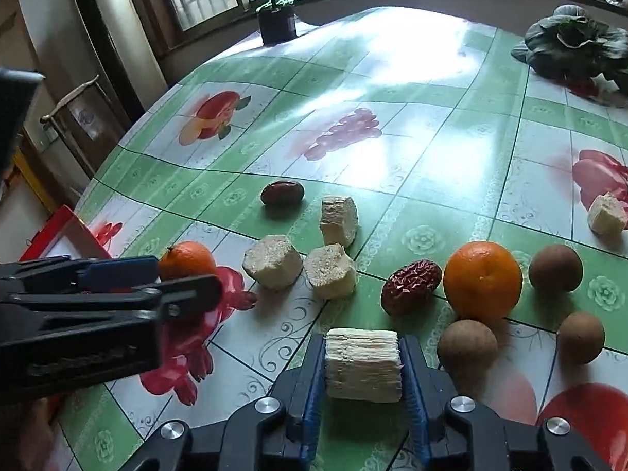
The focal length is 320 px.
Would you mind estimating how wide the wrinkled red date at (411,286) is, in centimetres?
Around 1.9 cm across.
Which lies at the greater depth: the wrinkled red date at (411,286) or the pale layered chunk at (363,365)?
The wrinkled red date is the more distant one.
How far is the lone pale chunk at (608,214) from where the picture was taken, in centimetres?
Its depth is about 13.3 cm.
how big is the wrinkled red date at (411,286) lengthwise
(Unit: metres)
I'd put the wrinkled red date at (411,286) at 0.030 m.
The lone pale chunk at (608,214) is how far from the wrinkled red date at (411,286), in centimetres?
Roughly 12.1 cm in a straight line.
